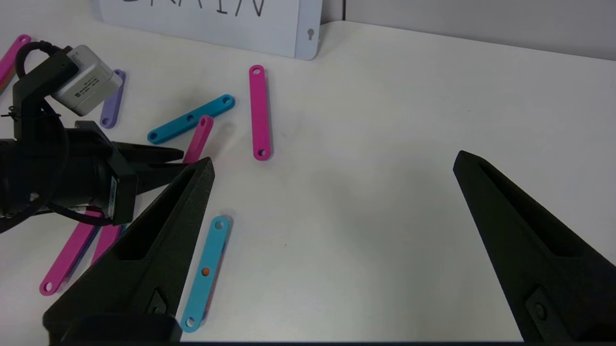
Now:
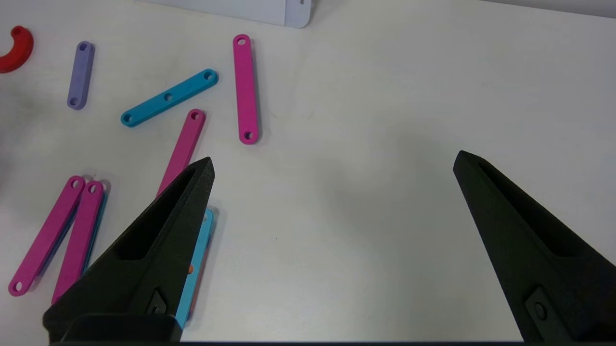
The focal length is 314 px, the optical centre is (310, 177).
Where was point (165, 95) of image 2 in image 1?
[188, 116]
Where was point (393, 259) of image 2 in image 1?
[392, 264]
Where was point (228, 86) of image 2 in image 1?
[244, 109]
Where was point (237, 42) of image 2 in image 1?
[252, 71]
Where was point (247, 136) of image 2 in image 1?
[260, 153]
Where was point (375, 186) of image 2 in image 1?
[375, 198]
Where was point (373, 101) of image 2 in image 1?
[373, 123]
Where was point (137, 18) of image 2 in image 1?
[164, 50]
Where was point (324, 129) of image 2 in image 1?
[329, 148]
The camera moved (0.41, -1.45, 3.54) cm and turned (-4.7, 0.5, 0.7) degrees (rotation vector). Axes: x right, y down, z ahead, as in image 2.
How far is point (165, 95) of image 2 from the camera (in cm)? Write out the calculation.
Match in image 1: (188, 116)
Lens distortion: small
Corrected for the turn = (188, 116) rotated by (4.7, -0.5, -0.7) degrees = (182, 90)
Disparity in x = 182 − 165 = 17 px
Pixels from centre = 182 − 310 = -128 px
Depth = (focal length × move right − pixels from centre × move ahead) / disparity = (314 × 0.41 − (-128) × 3.54) / 17 = (128.74 − (-453.12)) / 17 = 581.86 / 17 = 34.2 cm
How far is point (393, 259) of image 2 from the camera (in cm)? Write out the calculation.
Match in image 1: (392, 264)
Lens distortion: small
Corrected for the turn = (392, 264) rotated by (4.7, -0.5, -0.7) degrees = (388, 236)
Disparity in y = 236 − 259 = -23 px
Pixels from centre = 236 − 177 = 59 px
Depth = (focal length × move down − pixels from centre × move ahead) / disparity = (314 × (-1.45) − 59 × 3.54) / (-23) = (-455.3 − 208.86) / (-23) = -664.16 / (-23) = 28.9 cm
